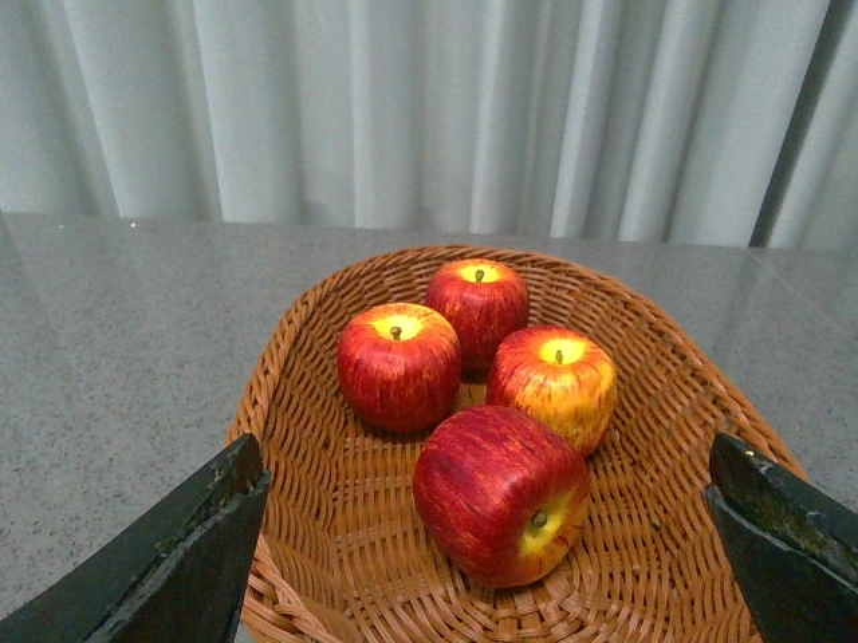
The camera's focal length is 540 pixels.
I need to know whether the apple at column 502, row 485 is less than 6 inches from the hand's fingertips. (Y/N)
Y

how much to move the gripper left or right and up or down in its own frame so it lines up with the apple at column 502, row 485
1.8 centimeters right / 7.8 centimeters down

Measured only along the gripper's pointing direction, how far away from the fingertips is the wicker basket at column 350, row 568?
7.2 centimeters

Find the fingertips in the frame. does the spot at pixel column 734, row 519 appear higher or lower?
lower

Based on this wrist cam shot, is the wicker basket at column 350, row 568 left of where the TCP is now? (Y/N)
Y

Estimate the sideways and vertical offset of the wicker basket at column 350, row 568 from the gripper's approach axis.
4.3 centimeters left / 13.8 centimeters down

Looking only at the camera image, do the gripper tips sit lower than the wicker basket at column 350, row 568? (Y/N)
N

